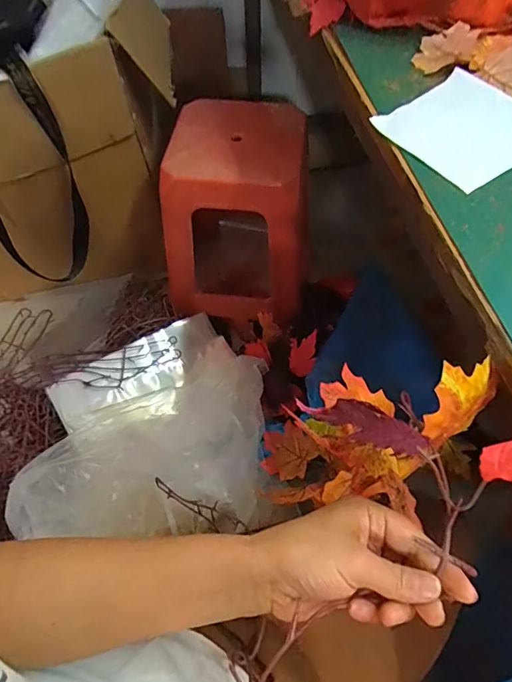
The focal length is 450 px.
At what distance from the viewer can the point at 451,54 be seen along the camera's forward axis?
0.538 m

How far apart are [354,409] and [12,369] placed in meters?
0.966

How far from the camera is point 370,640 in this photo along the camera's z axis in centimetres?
38.8

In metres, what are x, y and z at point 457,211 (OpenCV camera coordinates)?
(0.186, -0.120, 0.415)

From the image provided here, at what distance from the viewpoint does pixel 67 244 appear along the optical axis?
1085 mm

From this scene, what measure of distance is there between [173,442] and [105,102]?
2.307 ft

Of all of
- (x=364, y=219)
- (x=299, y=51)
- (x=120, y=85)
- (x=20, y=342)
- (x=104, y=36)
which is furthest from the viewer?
(x=364, y=219)

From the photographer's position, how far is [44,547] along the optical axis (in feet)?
1.069

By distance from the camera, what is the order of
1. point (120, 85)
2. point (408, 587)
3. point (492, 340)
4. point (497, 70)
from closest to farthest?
point (408, 587)
point (492, 340)
point (497, 70)
point (120, 85)

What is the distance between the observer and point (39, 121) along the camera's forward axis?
815 mm

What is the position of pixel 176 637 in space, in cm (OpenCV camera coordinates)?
(-6.4, 23.8, 36.2)

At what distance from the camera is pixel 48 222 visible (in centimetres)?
101.1

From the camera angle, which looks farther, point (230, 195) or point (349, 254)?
point (349, 254)

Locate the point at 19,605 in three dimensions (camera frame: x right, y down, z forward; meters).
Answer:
(-0.154, 0.172, 0.294)

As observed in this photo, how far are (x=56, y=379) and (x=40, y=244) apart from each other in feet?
1.098

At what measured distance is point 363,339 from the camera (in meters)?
0.992

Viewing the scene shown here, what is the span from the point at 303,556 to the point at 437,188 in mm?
350

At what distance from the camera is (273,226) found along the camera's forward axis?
0.923 metres

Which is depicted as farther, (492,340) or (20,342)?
(20,342)

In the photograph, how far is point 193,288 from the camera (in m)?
1.070

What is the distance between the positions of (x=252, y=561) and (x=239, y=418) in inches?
19.88

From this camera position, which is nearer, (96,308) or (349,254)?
(96,308)

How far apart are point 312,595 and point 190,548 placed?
84mm
